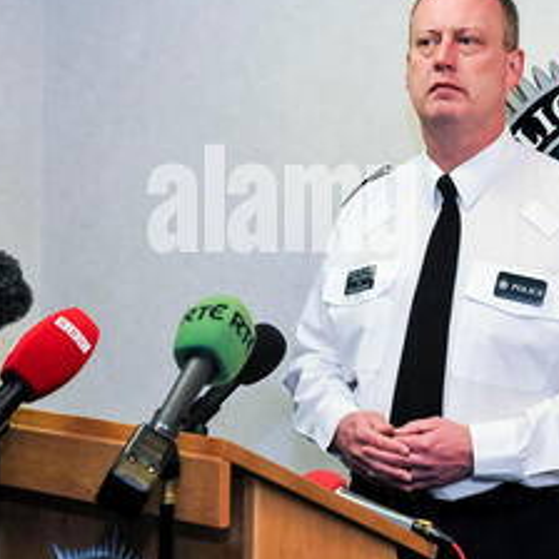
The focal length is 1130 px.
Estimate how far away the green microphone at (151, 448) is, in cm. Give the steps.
Edges: (235, 296), (127, 512)
True span parallel to the image plane: about 26.9 cm
Apparent span = sqrt((235 - 127)^2 + (512 - 296)^2) = 241 px
Distance = focal length * true span / apparent span = 1130 * 26.9 / 241 = 126.1 cm
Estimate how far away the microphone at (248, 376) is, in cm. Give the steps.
Edges: (279, 329), (197, 433)
True span parallel to the image plane: about 24.4 cm
Apparent span = sqrt((279 - 197)^2 + (433 - 329)^2) = 132 px
Distance = focal length * true span / apparent span = 1130 * 24.4 / 132 = 208.9 cm
